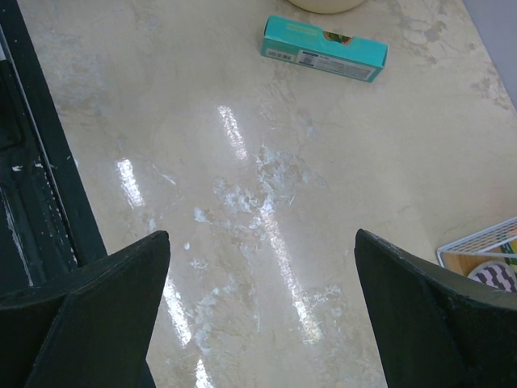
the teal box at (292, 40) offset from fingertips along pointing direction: 395 mm
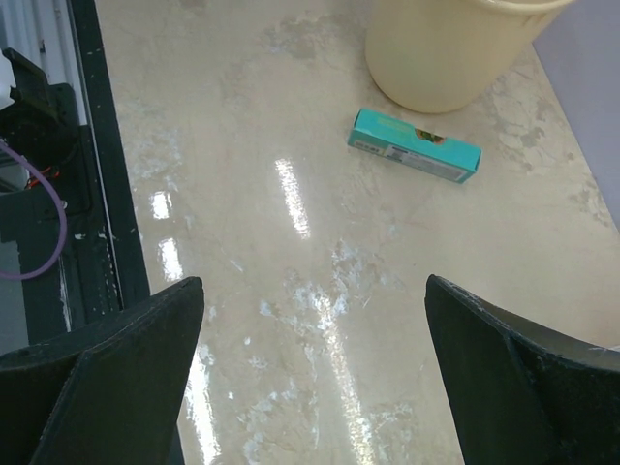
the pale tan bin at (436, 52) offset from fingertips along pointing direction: 390 mm
